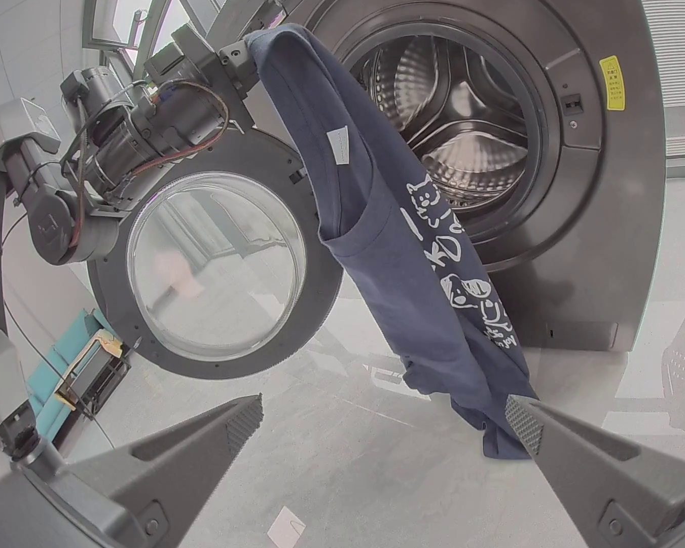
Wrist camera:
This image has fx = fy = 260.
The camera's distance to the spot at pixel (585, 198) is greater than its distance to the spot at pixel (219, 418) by 0.15 meters.
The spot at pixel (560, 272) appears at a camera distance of 0.31 meters.
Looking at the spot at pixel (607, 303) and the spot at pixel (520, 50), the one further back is the spot at pixel (607, 303).
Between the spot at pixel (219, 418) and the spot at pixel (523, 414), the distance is 0.11 meters.
